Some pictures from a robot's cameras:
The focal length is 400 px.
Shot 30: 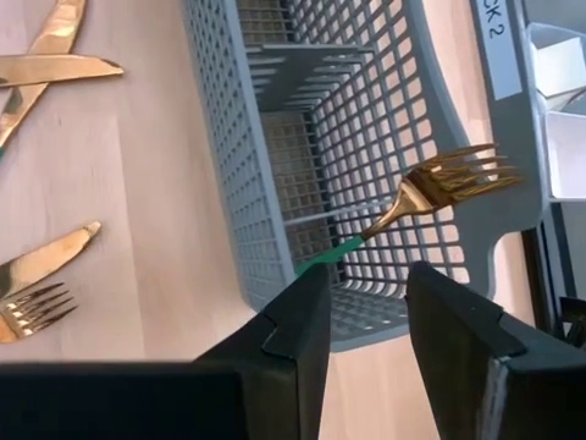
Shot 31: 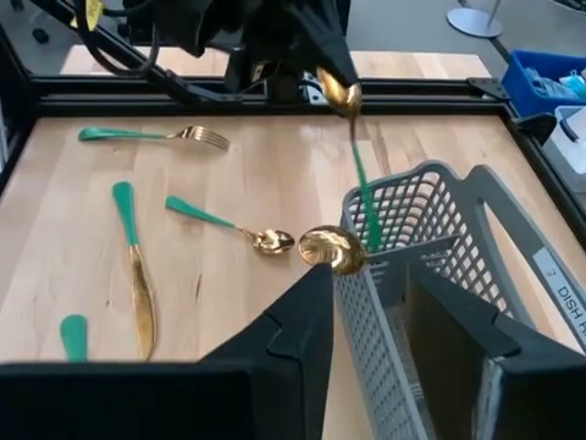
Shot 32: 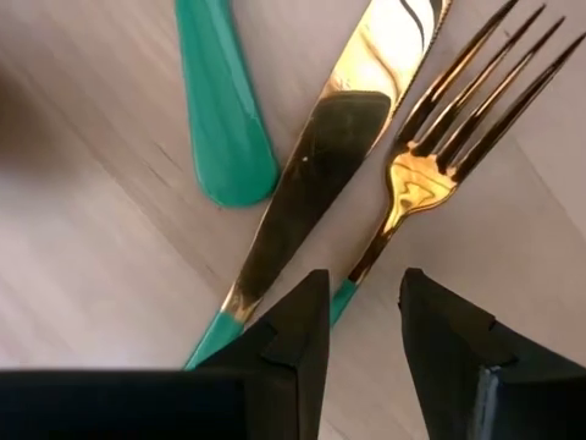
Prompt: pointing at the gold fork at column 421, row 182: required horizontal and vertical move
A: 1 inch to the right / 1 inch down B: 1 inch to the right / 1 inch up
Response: B: 1 inch to the right / 1 inch up

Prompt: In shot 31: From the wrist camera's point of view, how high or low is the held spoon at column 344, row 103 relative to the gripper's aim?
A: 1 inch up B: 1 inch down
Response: A: 1 inch up

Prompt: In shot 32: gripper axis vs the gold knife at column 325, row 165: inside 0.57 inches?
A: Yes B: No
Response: B: No

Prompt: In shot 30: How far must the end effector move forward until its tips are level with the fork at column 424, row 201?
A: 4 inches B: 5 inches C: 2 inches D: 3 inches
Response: A: 4 inches

